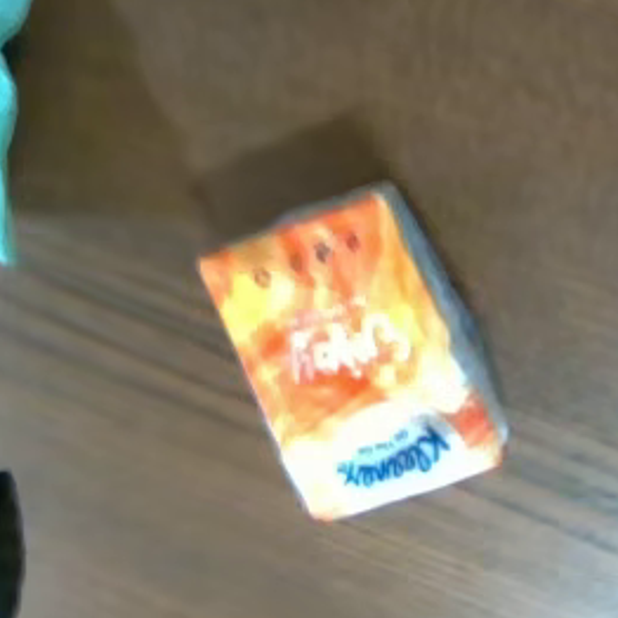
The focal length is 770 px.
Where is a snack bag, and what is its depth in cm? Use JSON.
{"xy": [350, 329], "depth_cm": 18.0}
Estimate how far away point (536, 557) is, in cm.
20.9
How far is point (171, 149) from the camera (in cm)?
21.5
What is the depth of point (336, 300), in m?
0.180
